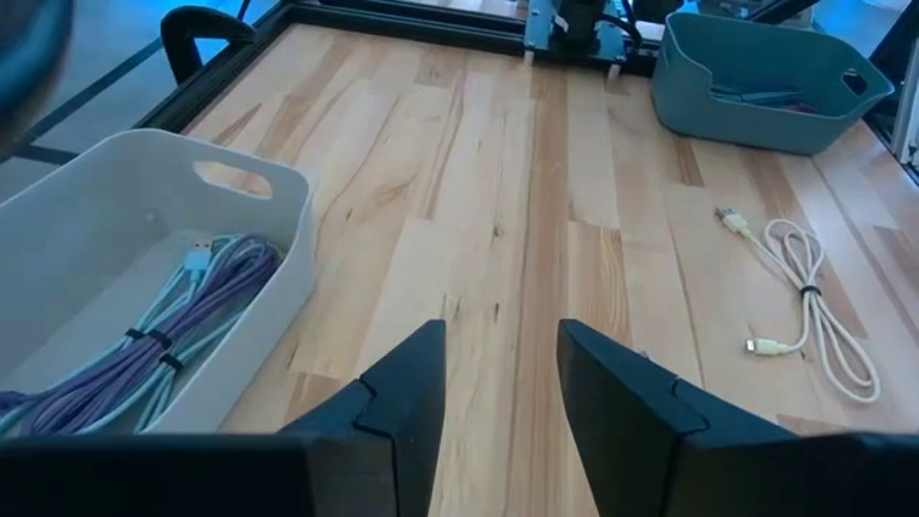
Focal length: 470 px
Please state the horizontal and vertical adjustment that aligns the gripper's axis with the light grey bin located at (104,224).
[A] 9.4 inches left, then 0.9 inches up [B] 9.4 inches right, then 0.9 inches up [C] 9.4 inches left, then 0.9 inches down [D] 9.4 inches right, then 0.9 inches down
C

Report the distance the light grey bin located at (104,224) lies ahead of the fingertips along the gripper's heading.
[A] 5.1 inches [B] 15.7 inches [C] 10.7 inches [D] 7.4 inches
D

